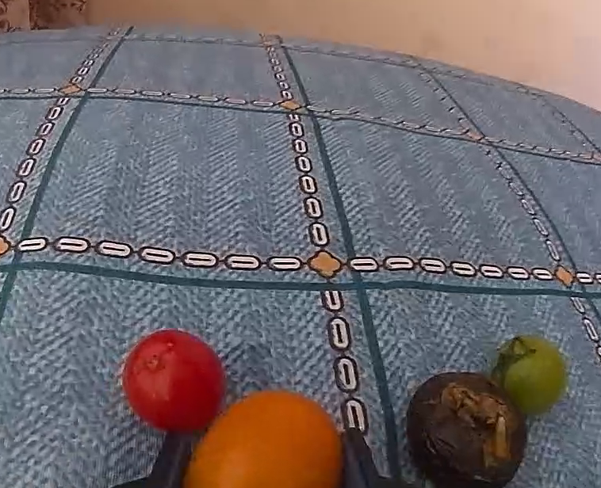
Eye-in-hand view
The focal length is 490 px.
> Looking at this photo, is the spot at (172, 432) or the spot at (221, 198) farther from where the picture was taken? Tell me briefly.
The spot at (221, 198) is the farther one.
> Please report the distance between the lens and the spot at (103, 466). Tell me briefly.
Approximately 11.0 centimeters.
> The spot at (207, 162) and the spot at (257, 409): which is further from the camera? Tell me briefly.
Looks like the spot at (207, 162).
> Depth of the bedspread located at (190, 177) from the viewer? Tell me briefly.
Estimated at 20.8 centimeters.
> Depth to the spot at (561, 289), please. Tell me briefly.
The depth is 20.7 centimeters.
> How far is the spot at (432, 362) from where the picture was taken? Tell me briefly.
About 16.2 centimeters.
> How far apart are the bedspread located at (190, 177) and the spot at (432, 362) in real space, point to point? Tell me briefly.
About 12.5 centimeters.
